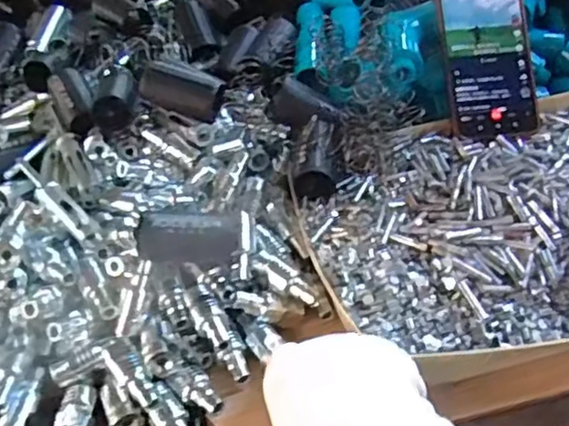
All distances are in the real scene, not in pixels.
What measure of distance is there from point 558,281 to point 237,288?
0.216 metres

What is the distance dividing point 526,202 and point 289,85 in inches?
8.33

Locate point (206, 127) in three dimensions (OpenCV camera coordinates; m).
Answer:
(-0.063, -0.069, 0.511)

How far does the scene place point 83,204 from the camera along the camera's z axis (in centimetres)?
50.6

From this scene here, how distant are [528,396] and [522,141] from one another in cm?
21.9

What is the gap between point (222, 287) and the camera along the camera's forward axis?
0.445m

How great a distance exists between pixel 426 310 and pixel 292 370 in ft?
0.326

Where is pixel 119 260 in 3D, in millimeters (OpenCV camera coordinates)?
(-112, 32, 442)

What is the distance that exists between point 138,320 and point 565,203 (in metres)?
0.313

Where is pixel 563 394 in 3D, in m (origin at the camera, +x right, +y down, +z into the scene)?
(0.182, 0.118, 0.411)

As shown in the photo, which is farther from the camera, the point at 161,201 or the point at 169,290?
the point at 161,201

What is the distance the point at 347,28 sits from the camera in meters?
0.557

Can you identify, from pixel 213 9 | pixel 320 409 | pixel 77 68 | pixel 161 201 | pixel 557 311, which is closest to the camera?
pixel 320 409

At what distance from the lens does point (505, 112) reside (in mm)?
529

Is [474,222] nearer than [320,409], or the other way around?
[320,409]

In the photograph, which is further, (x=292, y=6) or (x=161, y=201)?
(x=292, y=6)

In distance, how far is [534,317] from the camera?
0.395m

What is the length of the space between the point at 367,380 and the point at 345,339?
2.7cm

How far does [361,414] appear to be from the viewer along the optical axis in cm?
33.6

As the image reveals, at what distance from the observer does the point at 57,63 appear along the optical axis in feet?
1.912

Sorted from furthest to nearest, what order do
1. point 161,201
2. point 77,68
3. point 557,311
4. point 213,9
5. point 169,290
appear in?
point 213,9, point 77,68, point 161,201, point 169,290, point 557,311

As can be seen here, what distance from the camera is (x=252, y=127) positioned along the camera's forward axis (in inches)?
20.64

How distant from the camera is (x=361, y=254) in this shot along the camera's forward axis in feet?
1.427
